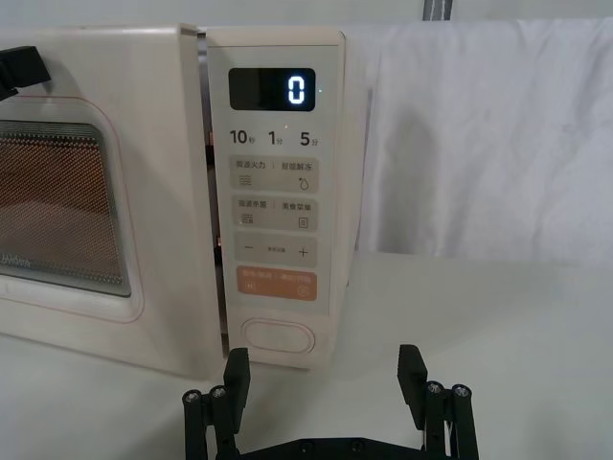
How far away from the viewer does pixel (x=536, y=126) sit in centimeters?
51.1 centimeters
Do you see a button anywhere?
Yes
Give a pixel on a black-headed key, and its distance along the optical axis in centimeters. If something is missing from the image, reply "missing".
missing
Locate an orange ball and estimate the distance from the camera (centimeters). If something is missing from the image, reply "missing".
missing
